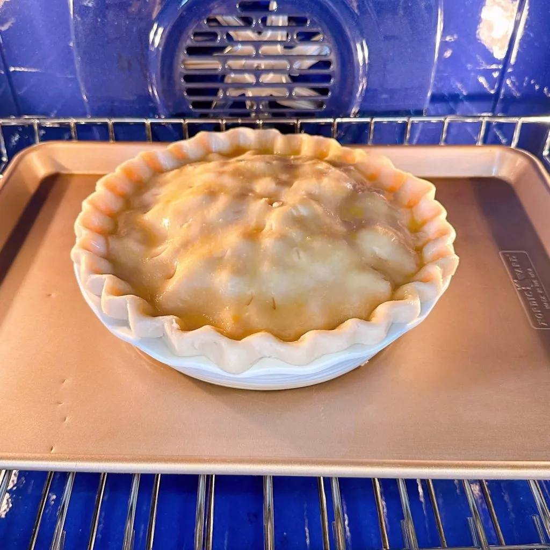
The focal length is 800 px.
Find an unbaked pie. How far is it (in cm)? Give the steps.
Position in the image: (261, 246)
Edges: (77, 244), (454, 252)
Apparent size = sqrt((454 - 77)^2 + (252 - 244)^2) = 377 px
True size: about 26.9 cm
Depth = focal length * true size / apparent size = 800 * 26.9 / 377 = 57.1 cm
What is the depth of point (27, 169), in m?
0.740
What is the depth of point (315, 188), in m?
0.601
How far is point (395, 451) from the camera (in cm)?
52.5
